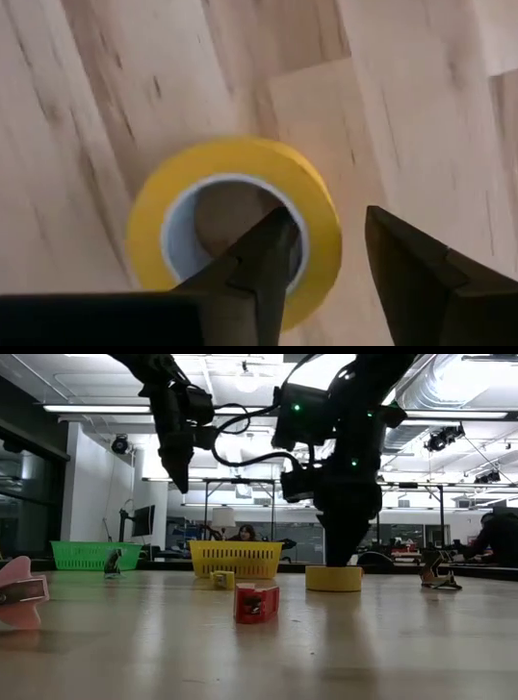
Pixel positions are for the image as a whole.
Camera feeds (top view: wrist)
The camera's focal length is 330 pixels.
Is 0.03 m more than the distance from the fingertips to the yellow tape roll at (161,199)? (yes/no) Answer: no
